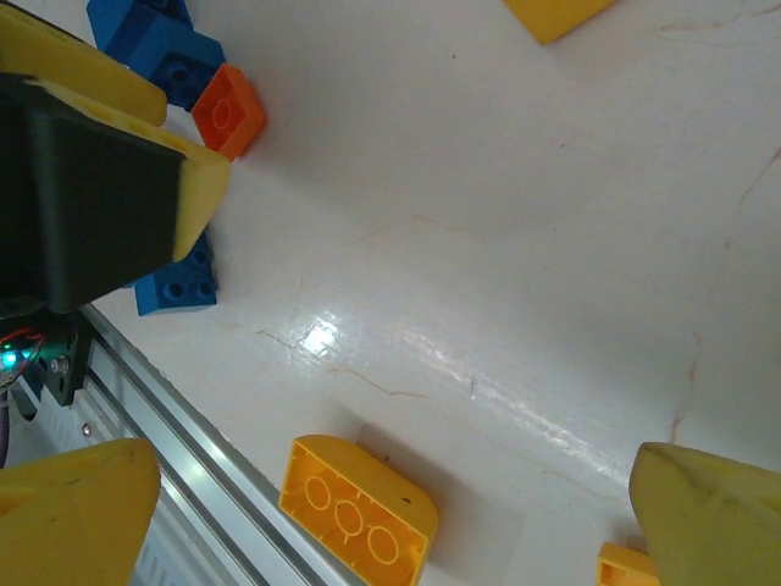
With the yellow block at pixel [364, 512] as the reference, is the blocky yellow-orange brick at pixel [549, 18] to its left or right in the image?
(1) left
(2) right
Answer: 2
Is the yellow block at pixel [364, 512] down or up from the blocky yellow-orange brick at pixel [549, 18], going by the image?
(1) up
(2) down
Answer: 2
